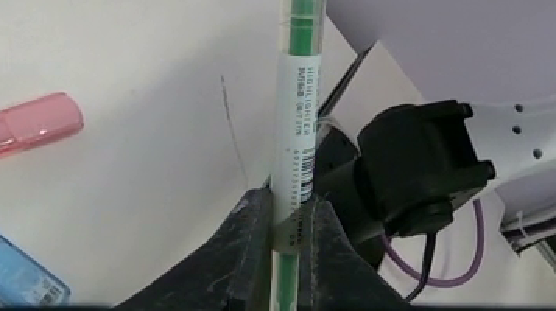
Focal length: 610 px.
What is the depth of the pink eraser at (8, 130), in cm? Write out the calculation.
Physical span ≈ 2.4 cm
Edges: (2, 111), (15, 151)
Apparent span = √((15 − 2)² + (151 − 111)²) = 42 px
Distance = focal length × physical span / apparent span = 610 × 2.4 / 42 = 34.9 cm
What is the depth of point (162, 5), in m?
0.490
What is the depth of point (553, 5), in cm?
64.0
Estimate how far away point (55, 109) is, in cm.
36.4
